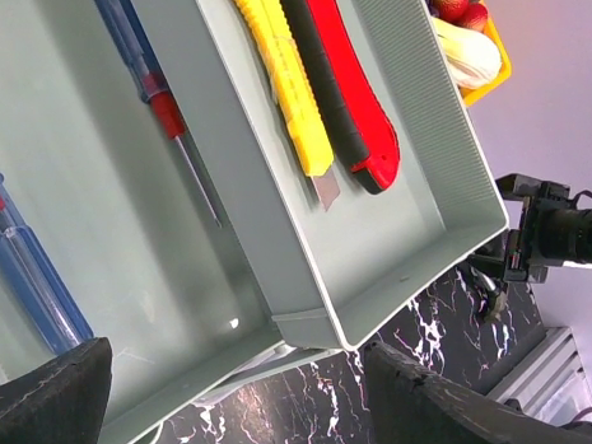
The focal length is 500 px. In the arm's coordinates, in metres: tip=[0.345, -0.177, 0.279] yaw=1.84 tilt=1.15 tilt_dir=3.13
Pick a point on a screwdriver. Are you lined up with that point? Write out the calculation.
Screwdriver: pixel (26, 266)
Where the gripper would land if it went straight down: (97, 366)
Error right in the picture ≈ -0.043 m
Error up in the picture ≈ 0.045 m
Picture right, in the arm's axes = (cos(yaw), sin(yaw)) = (cos(1.84), sin(1.84)) = (-0.266, 0.964)
Picture up, in the arm's axes = (-sin(yaw), cos(yaw)) = (-0.964, -0.266)
Move = error right × picture right + error up × picture up = -0.043 × (-0.266, 0.964) + 0.045 × (-0.964, -0.266) = (-0.032, -0.053) m
New position = tip + move = (0.345, -0.177) + (-0.032, -0.053) = (0.313, -0.230) m
Length of the move = √((-0.032)² + (-0.053)²) = 0.062 m
Lined up (within 0.02 m)? 0.062 ≥ 0.02, so no
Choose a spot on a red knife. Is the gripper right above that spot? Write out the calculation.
Red knife: pixel (357, 122)
Where the gripper would land if it went straight down: (97, 366)
Error right in the picture ≈ 0.109 m
Error up in the picture ≈ 0.134 m
Picture right, in the arm's axes = (cos(yaw), sin(yaw)) = (cos(1.84), sin(1.84)) = (-0.266, 0.964)
Picture up, in the arm's axes = (-sin(yaw), cos(yaw)) = (-0.964, -0.266)
Move = error right × picture right + error up × picture up = 0.109 × (-0.266, 0.964) + 0.134 × (-0.964, -0.266) = (-0.158, 0.069) m
New position = tip + move = (0.345, -0.177) + (-0.158, 0.069) = (0.187, -0.108) m
Length of the move = √((-0.158)² + 0.069²) = 0.172 m
Lined up (within 0.02 m)? 0.172 ≥ 0.02, so no
